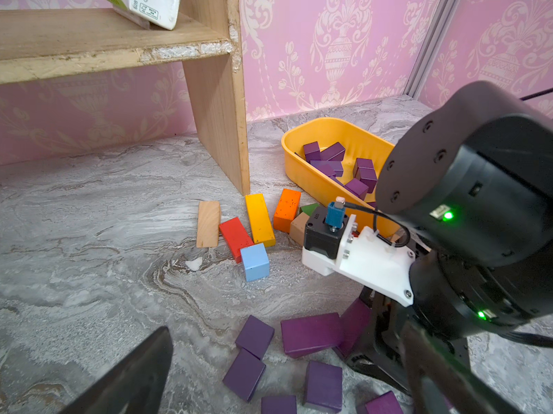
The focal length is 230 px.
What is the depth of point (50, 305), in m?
0.261
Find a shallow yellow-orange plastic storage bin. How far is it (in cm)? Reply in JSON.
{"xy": [330, 131], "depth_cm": 47.9}
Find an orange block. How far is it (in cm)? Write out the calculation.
Pixel: (288, 203)
Edge pixels: (279, 230), (294, 190)
Apparent size = sqrt((294 - 279)^2 + (230 - 190)^2) = 43 px
Real size: about 6.4 cm
Distance = focal length * real size / apparent size = 230 * 6.4 / 43 = 34.2 cm
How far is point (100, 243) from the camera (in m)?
0.318
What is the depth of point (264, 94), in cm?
57.7
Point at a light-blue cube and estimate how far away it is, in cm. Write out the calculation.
Pixel: (254, 253)
Edge pixels: (251, 246), (259, 278)
Apparent size = sqrt((259 - 251)^2 + (278 - 246)^2) = 33 px
Real size: about 3.9 cm
Distance = focal length * real size / apparent size = 230 * 3.9 / 33 = 27.2 cm
